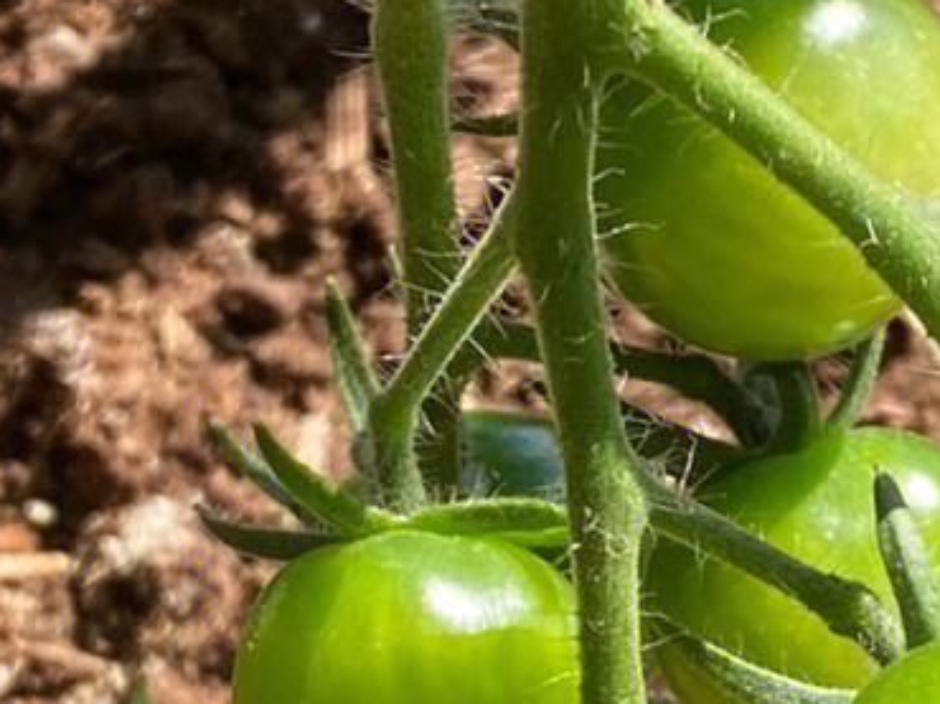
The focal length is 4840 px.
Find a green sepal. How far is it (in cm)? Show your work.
Location: (768, 568)
Edge pixels: (646, 499), (900, 646)
Size in pixels = sqrt((900 - 646)^2 + (646 - 499)^2) = 293 px
Actual size ≈ 1.6 cm
Depth = focal length * actual size / size in pixels = 4840 * 1.6 / 293 = 26.4 cm
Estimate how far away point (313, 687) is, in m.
0.275
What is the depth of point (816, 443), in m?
0.298
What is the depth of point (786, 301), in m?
0.288
